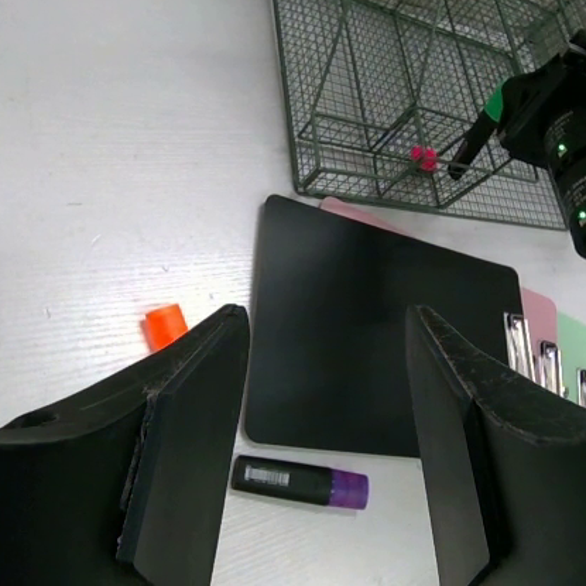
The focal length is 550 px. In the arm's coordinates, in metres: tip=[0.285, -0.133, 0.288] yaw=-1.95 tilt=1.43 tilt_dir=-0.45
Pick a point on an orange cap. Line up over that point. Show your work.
Orange cap: pixel (165, 325)
Where the gripper would land: (137, 466)
Offset right in the image ≈ -0.001 m
Offset up in the image ≈ 0.093 m
Image right, in the arm's axes = (cos(yaw), sin(yaw)) = (cos(-1.95), sin(-1.95)) = (-0.370, -0.929)
Image up, in the arm's axes = (-sin(yaw), cos(yaw)) = (0.929, -0.370)
Move = offset right × image right + offset up × image up = -0.001 × (-0.370, -0.929) + 0.093 × (0.929, -0.370) = (0.087, -0.033) m
Target = tip + move = (0.285, -0.133) + (0.087, -0.033) = (0.372, -0.166) m
Length of the move = √(0.087² + (-0.033)²) = 0.093 m
Lined up to begin with (within 0.02 m)? 0.093 ≥ 0.02, so no
